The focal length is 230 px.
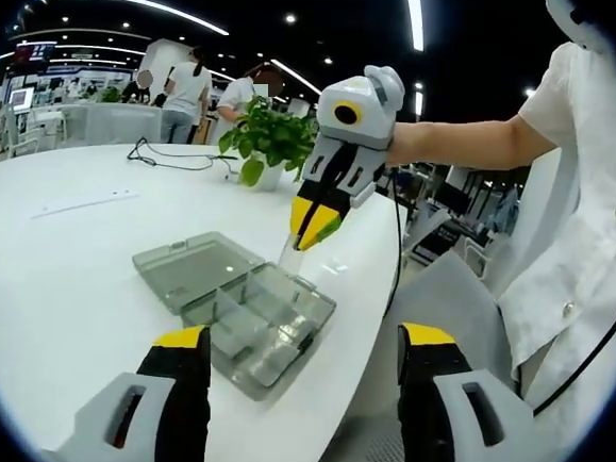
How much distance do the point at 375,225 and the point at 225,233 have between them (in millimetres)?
630

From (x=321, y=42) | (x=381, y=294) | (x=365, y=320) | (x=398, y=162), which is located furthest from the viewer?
(x=321, y=42)

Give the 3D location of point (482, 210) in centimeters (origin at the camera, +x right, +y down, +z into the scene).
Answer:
(344.2, -40.2, 341.8)

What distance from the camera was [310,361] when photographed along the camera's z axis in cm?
23.7

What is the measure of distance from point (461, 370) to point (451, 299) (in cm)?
28.1

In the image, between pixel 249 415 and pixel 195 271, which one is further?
pixel 195 271

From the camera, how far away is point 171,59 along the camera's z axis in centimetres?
322.1

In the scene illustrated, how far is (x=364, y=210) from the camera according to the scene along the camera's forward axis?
41.17 inches

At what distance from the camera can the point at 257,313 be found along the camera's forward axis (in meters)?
0.28

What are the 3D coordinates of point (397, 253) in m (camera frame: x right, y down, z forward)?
(0.288, 0.074, 0.680)

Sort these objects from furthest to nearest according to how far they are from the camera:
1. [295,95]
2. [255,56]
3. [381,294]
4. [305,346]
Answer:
[295,95] > [255,56] > [381,294] > [305,346]

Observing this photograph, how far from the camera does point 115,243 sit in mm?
261

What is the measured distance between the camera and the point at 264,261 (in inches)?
12.78

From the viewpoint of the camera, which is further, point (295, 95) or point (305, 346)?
point (295, 95)

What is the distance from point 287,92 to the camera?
4857mm

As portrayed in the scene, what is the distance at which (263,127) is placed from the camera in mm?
645

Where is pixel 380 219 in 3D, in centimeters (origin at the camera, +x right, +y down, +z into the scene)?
(33.6, -5.2, 100.4)

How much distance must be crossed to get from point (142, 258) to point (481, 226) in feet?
10.55

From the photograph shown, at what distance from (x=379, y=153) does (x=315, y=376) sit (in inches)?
10.03

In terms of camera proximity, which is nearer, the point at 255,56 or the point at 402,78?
the point at 402,78

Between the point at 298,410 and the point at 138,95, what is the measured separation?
4.27m

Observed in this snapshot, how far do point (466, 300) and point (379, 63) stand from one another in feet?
14.82

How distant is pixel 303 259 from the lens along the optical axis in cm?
45.0
